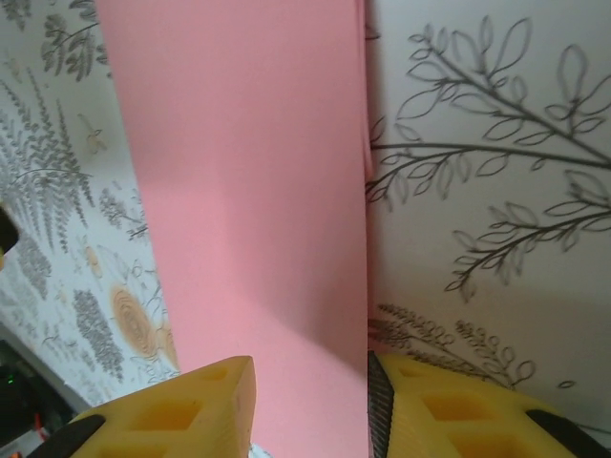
Q1. How far is the paper at (249, 191) laterally from where the fingertips are (millimetres)?
A1. left 18

Q2. In this wrist-cam shot, should you move up or down to point straight at the paper at (249, 191)?
A2. up

Q3. At what distance from the camera does the paper at (249, 191) appear (millimetres)? Leave out the unit.
A3. 106

